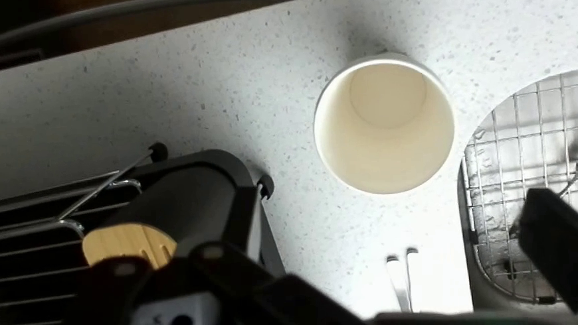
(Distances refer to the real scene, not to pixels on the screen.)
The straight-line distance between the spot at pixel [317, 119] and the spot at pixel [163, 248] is 12.2 cm.
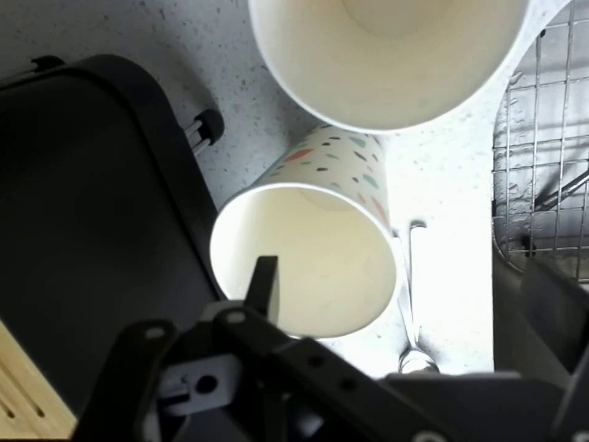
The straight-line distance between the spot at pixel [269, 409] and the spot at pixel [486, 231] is 23.6 cm.
